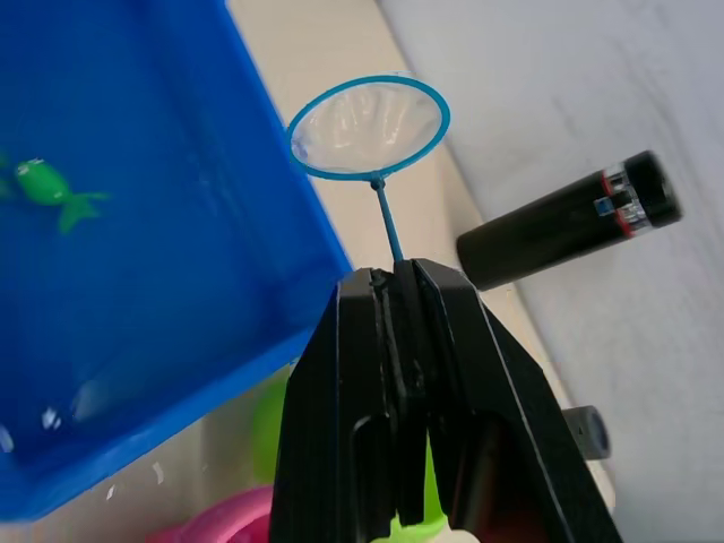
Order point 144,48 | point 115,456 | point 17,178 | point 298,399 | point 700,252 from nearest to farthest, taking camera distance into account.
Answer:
point 298,399, point 115,456, point 17,178, point 144,48, point 700,252

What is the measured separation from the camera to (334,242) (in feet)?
0.859

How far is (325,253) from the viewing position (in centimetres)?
26.3

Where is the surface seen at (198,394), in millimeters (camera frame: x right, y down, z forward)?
(-75, 58, 203)

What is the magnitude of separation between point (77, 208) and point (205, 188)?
82mm

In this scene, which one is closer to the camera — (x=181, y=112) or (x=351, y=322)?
(x=351, y=322)

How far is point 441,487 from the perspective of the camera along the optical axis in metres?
0.067

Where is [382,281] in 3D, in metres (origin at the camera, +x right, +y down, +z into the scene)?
(0.004, 0.002, 0.082)

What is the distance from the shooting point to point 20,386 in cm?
20.3

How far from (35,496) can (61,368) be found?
0.093 meters

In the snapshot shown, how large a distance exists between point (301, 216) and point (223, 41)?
0.128m

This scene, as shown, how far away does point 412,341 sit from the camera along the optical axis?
6.9 cm

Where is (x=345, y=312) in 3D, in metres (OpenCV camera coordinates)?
(-0.003, 0.007, 0.071)

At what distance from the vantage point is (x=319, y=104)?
21.0 cm

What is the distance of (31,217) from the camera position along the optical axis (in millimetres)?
232

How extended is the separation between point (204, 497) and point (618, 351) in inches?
22.86

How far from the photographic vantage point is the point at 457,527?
6.6 cm

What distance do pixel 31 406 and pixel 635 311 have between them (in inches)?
25.50

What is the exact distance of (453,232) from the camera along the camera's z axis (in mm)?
572

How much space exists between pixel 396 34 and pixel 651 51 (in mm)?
351

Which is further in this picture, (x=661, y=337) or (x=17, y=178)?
(x=661, y=337)

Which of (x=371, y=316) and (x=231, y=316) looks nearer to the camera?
(x=371, y=316)

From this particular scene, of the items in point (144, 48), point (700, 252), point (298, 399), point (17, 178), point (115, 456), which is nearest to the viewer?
point (298, 399)
